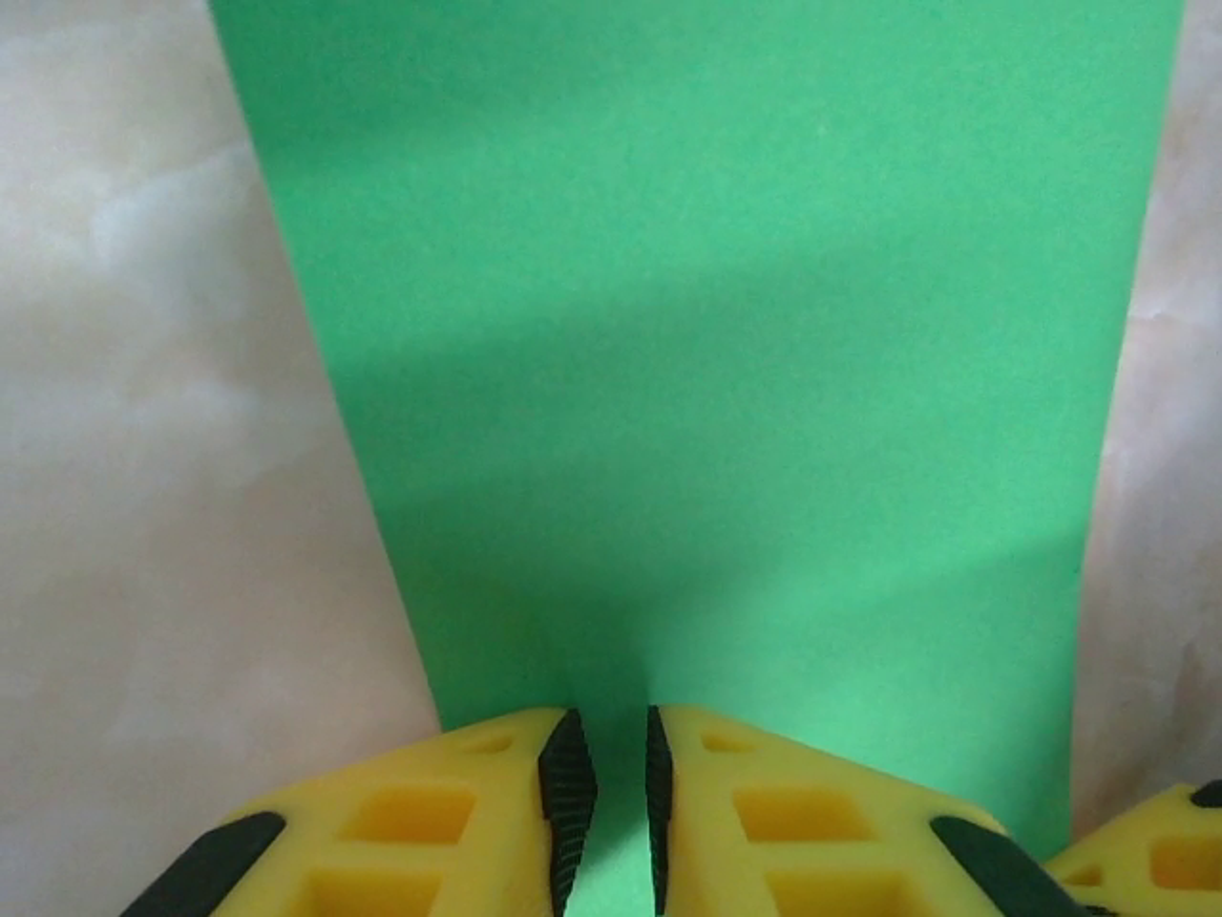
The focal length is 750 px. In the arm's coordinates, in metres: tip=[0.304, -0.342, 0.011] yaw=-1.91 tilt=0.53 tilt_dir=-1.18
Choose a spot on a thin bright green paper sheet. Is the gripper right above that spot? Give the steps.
Thin bright green paper sheet: at (715, 306)
Going straight down, the gripper lands at: (604, 739)
Offset right in the picture: about 0.012 m
Offset up in the picture: about 0.053 m
Picture right, in the arm's axes = (cos(yaw), sin(yaw)) = (cos(-1.91), sin(-1.91)) = (-0.333, -0.943)
Picture up, in the arm's axes = (-sin(yaw), cos(yaw)) = (0.943, -0.333)
Move = offset right * picture right + offset up * picture up = 0.012 * (-0.333, -0.943) + 0.053 * (0.943, -0.333) = (0.046, -0.029) m
Goal = tip + move = (0.304, -0.342) + (0.046, -0.029) = (0.350, -0.371) m
Distance to move = sqrt(0.046^2 + (-0.029)^2) = 0.054 m
Lined up (within 0.02 m)? 0.054 >= 0.02, so no
